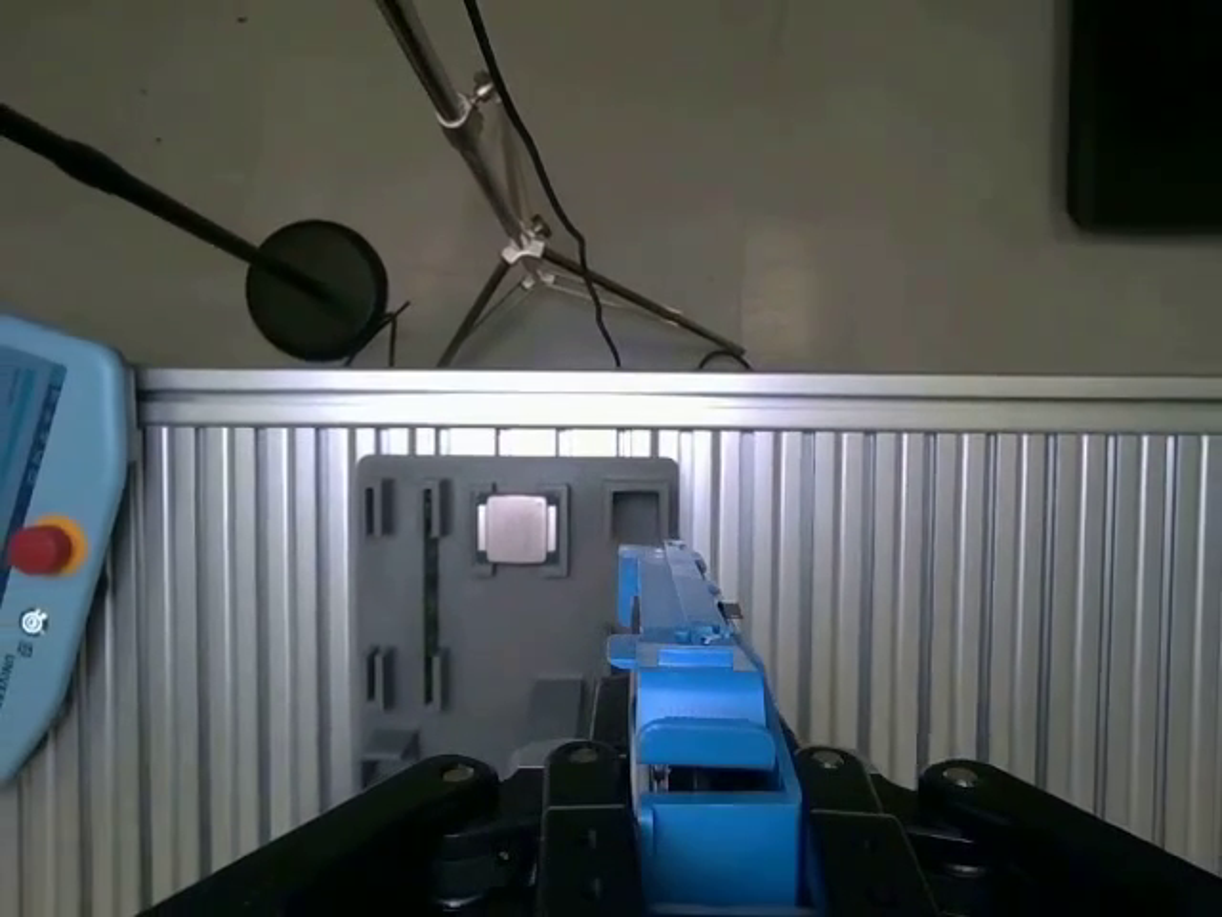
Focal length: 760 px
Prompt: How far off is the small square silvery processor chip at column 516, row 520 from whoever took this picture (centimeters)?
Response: 47.0 cm

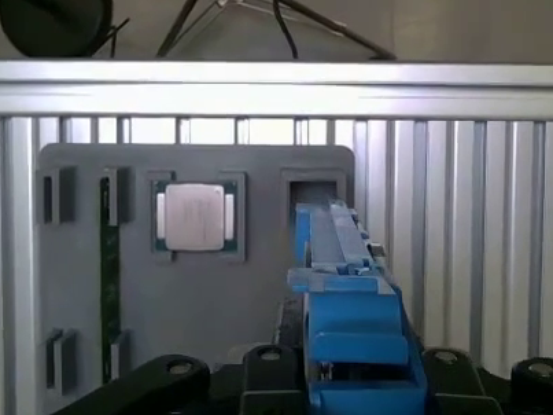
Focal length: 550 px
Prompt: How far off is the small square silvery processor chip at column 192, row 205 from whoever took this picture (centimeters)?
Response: 34.1 cm

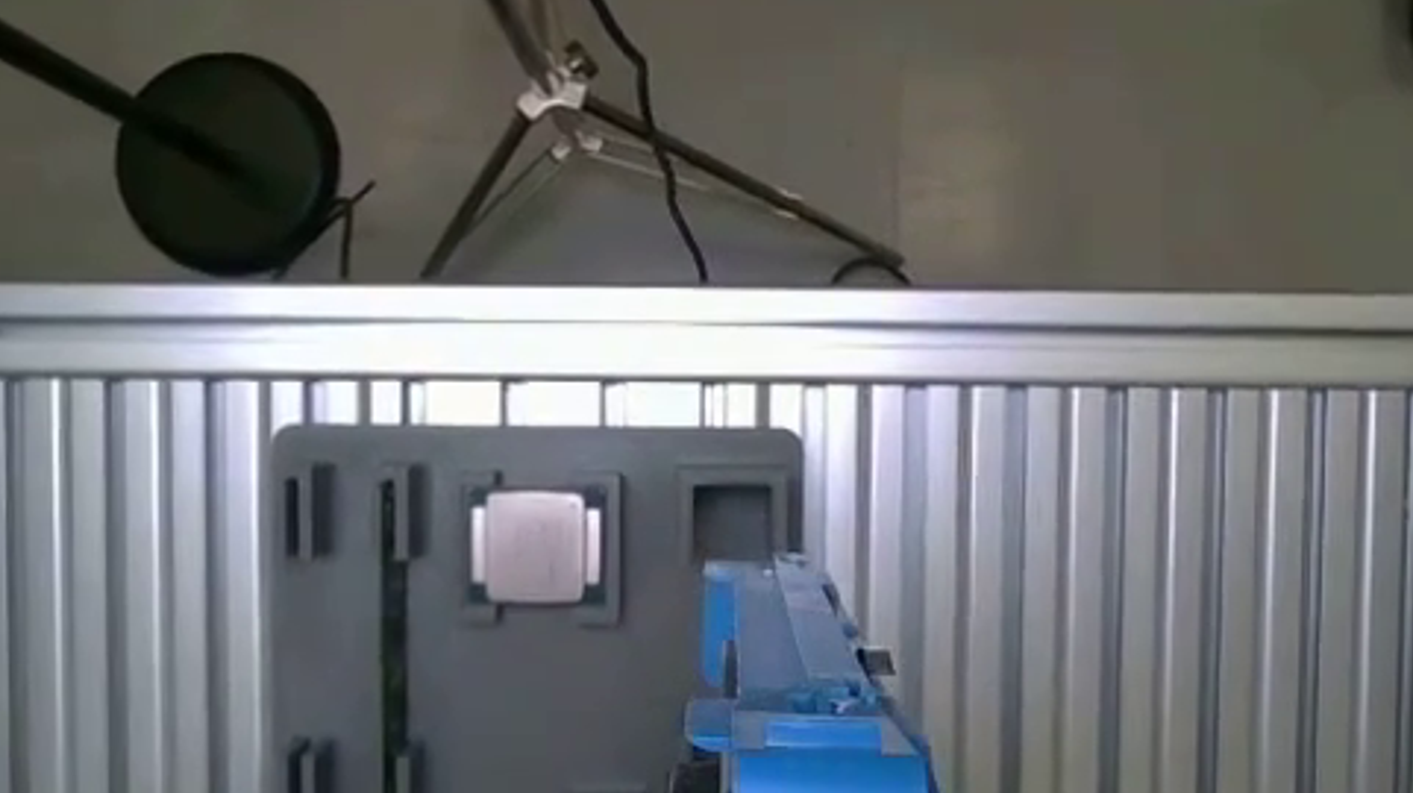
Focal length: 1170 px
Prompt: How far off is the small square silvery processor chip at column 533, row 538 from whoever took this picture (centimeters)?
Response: 43.7 cm

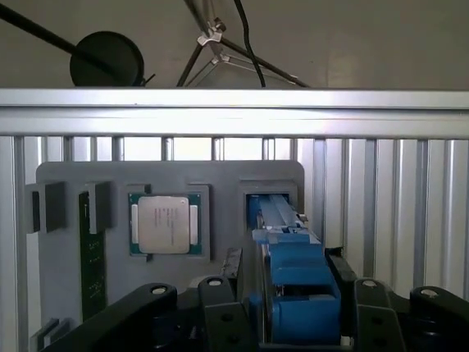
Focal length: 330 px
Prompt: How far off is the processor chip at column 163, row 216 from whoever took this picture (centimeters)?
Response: 23.3 cm

